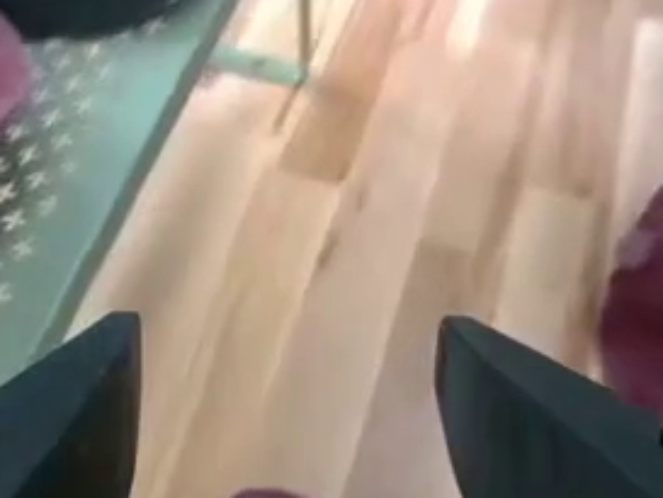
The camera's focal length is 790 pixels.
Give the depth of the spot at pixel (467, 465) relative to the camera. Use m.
0.098 metres
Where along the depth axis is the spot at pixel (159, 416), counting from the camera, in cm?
35.0 centimetres
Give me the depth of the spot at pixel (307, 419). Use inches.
13.9 inches
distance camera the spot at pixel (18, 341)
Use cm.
20.2 centimetres
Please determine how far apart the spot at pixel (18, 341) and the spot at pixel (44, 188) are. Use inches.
2.0 inches
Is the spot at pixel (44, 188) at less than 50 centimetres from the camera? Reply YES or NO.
YES
